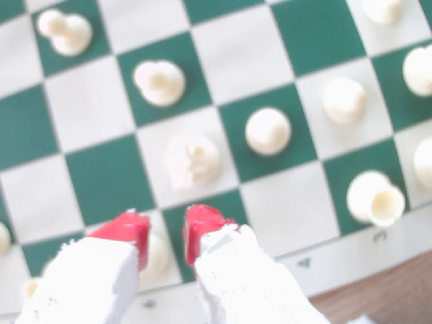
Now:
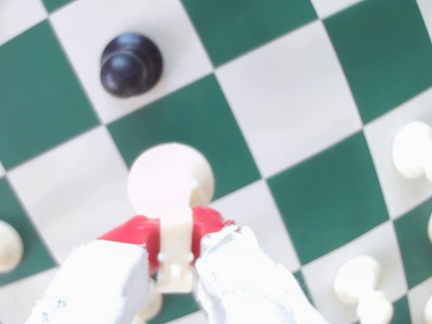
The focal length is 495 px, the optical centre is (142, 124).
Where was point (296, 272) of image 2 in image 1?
[291, 82]
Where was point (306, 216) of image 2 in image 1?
[298, 34]
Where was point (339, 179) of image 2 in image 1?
[322, 12]
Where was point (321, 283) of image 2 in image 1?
[313, 98]
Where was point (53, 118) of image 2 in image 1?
out of view
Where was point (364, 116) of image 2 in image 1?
out of view
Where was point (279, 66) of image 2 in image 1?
out of view
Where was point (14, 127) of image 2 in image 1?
out of view
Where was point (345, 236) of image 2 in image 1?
[330, 58]
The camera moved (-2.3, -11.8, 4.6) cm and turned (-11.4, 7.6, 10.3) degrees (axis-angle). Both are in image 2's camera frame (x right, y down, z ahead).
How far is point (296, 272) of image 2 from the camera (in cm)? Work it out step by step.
Match in image 1: (291, 82)
Lens distortion: too large to triangulate
Depth ≈ 15.4 cm
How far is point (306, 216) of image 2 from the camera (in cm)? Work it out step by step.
Match in image 1: (298, 34)
Lens distortion: too large to triangulate
Depth ≈ 14.9 cm
